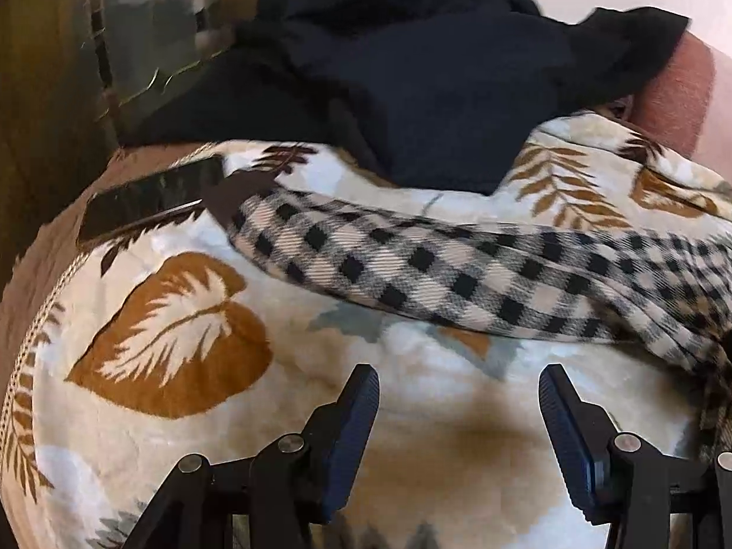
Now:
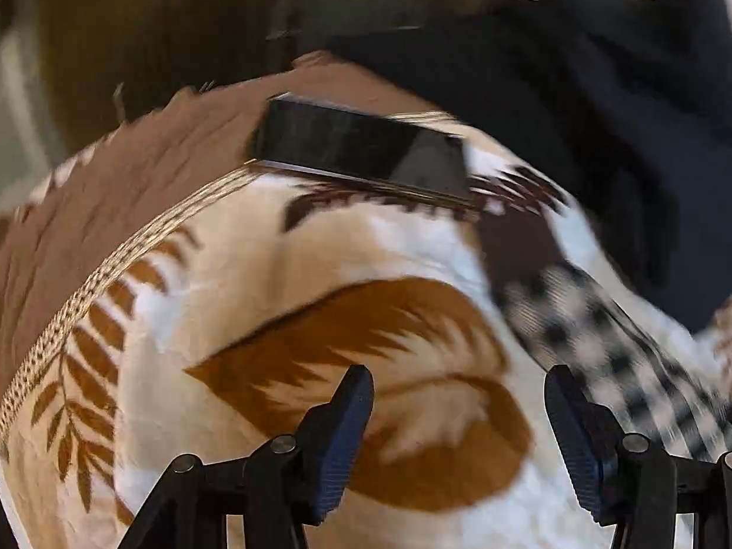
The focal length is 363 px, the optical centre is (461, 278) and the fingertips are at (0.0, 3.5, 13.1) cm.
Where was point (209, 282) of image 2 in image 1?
[70, 326]
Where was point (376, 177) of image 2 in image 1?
[155, 213]
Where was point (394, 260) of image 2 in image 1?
[160, 255]
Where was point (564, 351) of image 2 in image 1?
[276, 254]
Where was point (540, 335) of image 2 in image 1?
[257, 252]
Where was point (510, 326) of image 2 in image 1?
[248, 259]
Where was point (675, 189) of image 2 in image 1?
[367, 88]
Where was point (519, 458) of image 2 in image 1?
[260, 353]
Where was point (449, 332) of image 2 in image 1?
[188, 281]
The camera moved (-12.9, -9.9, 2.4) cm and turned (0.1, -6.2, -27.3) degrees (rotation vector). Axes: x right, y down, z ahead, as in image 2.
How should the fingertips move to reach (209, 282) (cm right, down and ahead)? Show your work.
Match in image 1: (70, 326)
Lens distortion: too large to triangulate
Depth: about 14.9 cm
Right of the camera: about -12.5 cm
Down from the camera: about 0.2 cm
From the fingertips = (right, down, depth) - fingertips = (-12.5, 0.2, 14.9) - (0.0, 3.5, 13.1) = (-12.5, -3.3, 1.8) cm
If I closed now, would that point be between the fingertips? no
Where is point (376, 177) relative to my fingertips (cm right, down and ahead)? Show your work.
Match in image 1: (155, 213)
Lens distortion: too large to triangulate
Depth: about 22.7 cm
Right of the camera: about -5.5 cm
Down from the camera: about -6.6 cm
From the fingertips = (right, down, depth) - fingertips = (-5.5, -6.6, 22.7) - (0.0, 3.5, 13.1) = (-5.5, -10.1, 9.6) cm
If I closed now, would that point be between the fingertips? no
